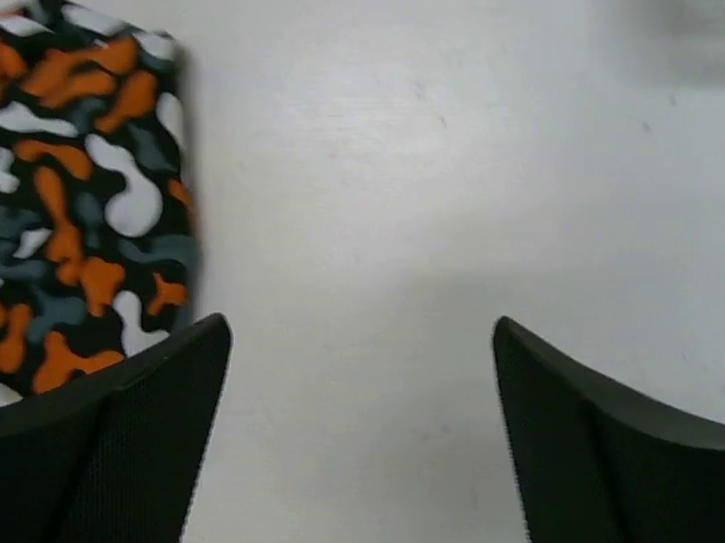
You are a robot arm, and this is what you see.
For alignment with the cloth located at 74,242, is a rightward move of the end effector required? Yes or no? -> No
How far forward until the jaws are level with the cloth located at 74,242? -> 15.3 cm
